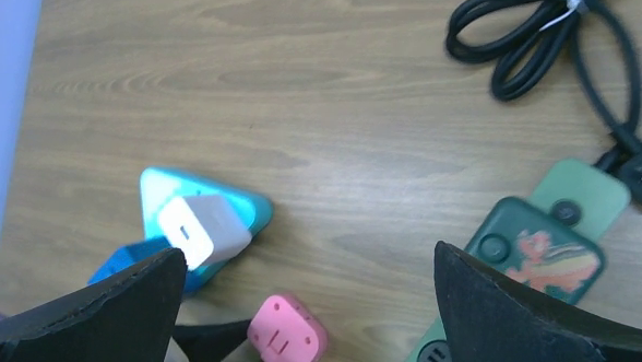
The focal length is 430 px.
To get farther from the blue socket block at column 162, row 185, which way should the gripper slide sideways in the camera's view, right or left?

Right.

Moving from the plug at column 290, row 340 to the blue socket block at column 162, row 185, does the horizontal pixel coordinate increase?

No.

